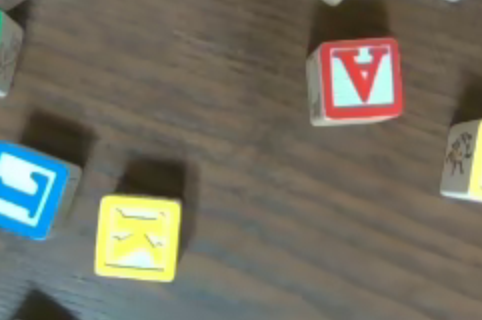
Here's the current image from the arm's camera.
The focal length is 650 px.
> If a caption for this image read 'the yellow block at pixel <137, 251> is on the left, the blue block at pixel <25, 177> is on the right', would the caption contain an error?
Yes
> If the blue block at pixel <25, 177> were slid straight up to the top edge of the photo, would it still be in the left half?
Yes
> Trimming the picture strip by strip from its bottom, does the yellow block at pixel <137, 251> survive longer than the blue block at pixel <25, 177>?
No
